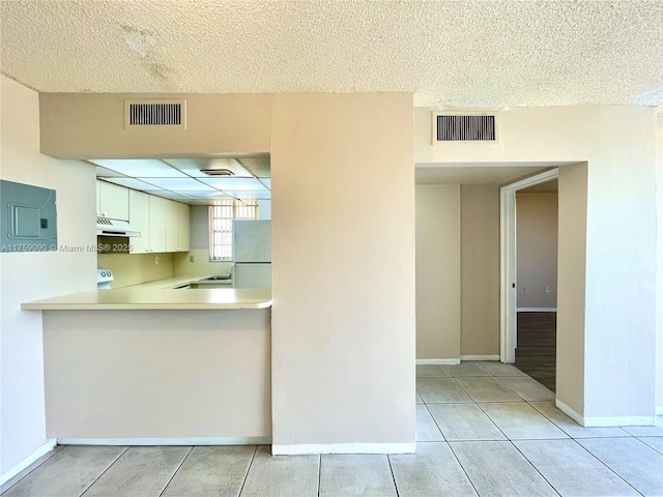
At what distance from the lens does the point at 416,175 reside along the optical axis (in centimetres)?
335

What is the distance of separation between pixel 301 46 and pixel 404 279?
1.45 m

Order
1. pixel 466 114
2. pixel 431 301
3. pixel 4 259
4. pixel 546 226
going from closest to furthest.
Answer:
1. pixel 4 259
2. pixel 466 114
3. pixel 431 301
4. pixel 546 226

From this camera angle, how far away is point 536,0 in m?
1.32

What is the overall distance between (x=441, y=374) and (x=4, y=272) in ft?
12.1

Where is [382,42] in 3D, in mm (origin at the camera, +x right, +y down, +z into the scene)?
(252, -1009, 1588)

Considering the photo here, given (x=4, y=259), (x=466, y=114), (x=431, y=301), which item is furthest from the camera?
(x=431, y=301)

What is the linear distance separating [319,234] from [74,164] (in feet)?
6.22

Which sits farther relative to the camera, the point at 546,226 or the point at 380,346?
the point at 546,226

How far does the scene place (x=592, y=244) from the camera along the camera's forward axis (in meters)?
2.38

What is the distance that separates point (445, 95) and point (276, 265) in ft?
5.20

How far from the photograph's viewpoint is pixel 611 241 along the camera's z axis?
238 centimetres

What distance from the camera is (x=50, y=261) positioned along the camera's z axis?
218cm

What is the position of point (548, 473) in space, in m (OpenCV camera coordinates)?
(1.30, 1.35, 1.94)

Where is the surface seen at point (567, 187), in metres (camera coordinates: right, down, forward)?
(1.88, -0.48, 2.58)

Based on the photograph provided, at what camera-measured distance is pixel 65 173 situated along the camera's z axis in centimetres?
229

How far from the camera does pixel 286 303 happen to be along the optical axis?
2.11 m

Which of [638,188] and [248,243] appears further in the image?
[248,243]

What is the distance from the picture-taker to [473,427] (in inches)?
96.5

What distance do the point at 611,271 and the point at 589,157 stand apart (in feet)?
2.79

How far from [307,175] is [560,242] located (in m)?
2.16

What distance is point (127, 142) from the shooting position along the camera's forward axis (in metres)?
2.09

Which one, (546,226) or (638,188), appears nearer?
(638,188)
